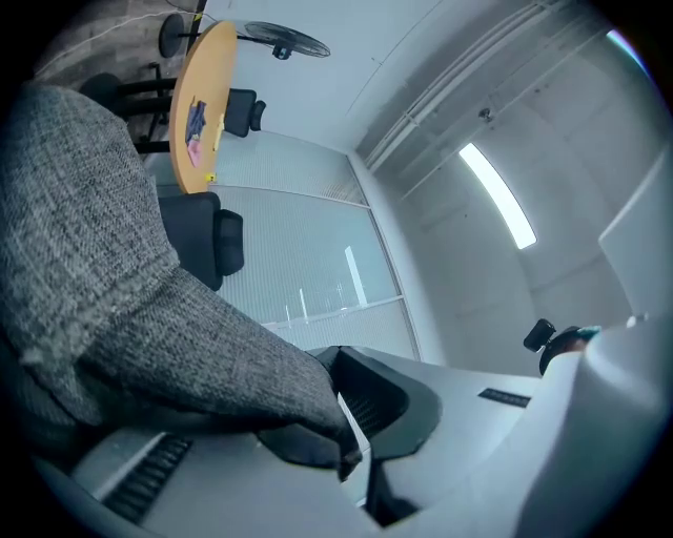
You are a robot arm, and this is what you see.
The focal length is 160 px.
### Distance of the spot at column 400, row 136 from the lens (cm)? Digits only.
167.0

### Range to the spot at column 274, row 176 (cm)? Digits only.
129.3

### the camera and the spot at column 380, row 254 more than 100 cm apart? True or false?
True.

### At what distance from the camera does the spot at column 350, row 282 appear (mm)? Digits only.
1292

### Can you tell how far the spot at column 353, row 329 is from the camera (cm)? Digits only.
112.9

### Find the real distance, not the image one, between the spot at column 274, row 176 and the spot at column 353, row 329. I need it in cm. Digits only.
149.4

